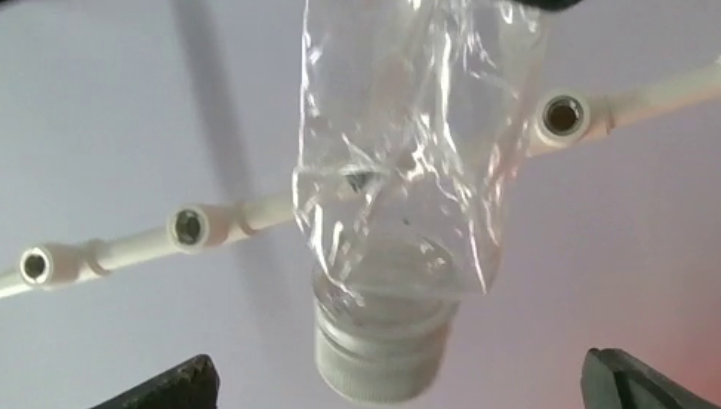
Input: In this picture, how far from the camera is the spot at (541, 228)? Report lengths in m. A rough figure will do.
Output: I'd say 0.66 m.
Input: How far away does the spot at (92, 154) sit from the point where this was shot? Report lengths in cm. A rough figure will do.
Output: Roughly 83 cm from the viewpoint.
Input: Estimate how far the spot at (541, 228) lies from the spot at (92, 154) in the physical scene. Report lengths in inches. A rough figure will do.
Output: approx 22 in
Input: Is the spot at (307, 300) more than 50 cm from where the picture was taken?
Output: Yes
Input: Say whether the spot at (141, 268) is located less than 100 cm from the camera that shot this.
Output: Yes
